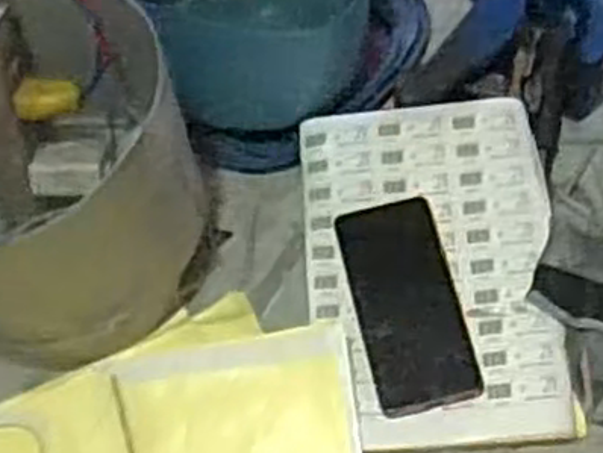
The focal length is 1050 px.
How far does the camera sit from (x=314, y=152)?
87.4 cm

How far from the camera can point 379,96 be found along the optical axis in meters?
0.936

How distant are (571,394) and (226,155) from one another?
1.190 ft

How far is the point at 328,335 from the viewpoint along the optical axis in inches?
30.54

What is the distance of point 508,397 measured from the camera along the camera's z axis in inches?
29.54

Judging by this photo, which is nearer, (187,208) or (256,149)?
(187,208)

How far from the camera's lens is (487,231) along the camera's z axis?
81.4 cm

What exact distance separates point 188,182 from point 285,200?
5.59 inches

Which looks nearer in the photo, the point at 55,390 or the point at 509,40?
the point at 55,390

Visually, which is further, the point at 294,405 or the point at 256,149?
the point at 256,149

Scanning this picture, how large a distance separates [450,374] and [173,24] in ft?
1.413

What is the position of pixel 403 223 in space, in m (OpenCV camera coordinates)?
(0.081, -0.002, 0.830)

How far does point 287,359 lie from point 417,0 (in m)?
0.393

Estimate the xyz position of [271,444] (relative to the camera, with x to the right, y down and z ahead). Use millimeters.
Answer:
(-21, 156, 749)

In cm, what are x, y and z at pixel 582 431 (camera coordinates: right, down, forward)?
(20.6, 15.0, 74.5)

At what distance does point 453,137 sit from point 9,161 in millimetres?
343

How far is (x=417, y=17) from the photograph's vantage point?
978 millimetres

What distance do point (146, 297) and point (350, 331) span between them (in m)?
0.154

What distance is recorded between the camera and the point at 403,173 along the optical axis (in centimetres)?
84.7

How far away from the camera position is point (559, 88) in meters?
0.904

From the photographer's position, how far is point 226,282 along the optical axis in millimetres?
841
